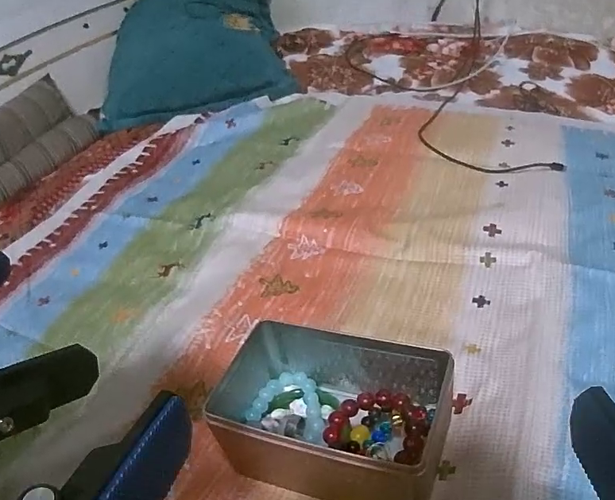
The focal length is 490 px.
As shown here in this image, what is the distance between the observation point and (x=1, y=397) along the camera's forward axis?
4.46 inches

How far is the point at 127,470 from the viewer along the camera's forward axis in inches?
3.32

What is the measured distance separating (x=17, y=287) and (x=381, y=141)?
0.544 meters

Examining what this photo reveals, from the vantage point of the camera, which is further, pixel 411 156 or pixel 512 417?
pixel 411 156

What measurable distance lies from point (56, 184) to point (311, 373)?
63.4 centimetres

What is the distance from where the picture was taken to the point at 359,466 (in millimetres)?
245

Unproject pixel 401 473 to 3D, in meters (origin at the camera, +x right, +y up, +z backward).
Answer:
(0.046, -0.117, -0.235)

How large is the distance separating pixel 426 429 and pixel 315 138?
1.723 ft

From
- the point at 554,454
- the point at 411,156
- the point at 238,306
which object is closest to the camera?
the point at 554,454

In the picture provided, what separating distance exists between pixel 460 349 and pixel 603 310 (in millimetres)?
138

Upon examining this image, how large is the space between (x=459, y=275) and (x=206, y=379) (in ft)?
0.819

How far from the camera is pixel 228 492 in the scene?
30.2 centimetres

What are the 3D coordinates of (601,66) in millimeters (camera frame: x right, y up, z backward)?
(581, 385, -812)

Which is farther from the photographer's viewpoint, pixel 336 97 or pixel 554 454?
pixel 336 97

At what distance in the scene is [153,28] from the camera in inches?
42.38

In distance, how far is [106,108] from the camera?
3.083ft

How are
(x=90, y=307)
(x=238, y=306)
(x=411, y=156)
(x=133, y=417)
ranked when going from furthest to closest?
(x=411, y=156)
(x=90, y=307)
(x=238, y=306)
(x=133, y=417)

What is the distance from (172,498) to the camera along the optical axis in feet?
0.981

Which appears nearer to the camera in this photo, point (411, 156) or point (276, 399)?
point (276, 399)

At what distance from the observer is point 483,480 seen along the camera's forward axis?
0.909ft

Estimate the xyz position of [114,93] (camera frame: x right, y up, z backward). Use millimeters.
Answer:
(-426, 334, -964)

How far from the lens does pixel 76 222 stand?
652mm

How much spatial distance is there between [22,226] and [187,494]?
54.6 cm
